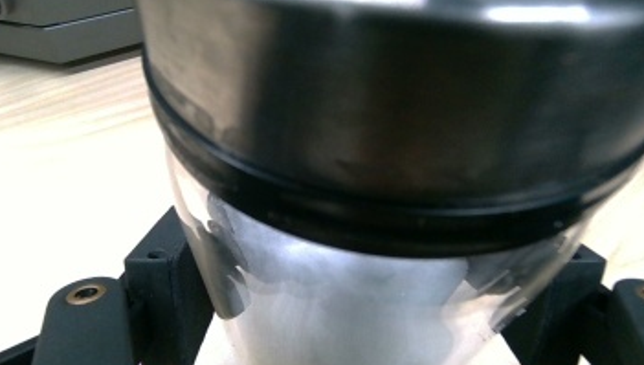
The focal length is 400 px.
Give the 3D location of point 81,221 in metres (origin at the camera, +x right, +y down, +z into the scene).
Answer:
(-0.108, 0.017, 0.174)

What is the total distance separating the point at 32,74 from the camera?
0.790 ft

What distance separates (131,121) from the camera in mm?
221

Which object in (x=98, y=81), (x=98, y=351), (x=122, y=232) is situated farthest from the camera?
(x=98, y=81)

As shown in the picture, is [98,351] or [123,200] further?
[123,200]

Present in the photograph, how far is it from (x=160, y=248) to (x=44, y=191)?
0.149 m

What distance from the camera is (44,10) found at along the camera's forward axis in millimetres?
195

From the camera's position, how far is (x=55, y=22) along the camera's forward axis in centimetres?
20.2

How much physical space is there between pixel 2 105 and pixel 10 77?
0.026 meters

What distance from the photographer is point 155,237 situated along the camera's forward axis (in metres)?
0.080

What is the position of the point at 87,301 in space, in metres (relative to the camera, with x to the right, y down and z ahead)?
(-0.038, 0.019, 0.062)

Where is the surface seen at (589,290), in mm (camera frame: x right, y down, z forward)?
(50, 20, 75)

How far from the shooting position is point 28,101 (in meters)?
0.226

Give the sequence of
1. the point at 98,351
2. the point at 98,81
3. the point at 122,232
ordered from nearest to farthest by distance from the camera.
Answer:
1. the point at 98,351
2. the point at 122,232
3. the point at 98,81

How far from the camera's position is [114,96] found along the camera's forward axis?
0.235m

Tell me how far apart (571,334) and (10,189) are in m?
0.226

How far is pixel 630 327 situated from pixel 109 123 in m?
0.236

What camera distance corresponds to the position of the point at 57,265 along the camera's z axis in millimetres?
157

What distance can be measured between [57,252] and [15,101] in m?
0.119

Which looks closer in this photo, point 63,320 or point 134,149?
point 63,320

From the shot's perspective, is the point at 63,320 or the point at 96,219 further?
the point at 96,219

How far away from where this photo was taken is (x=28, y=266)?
0.511 ft
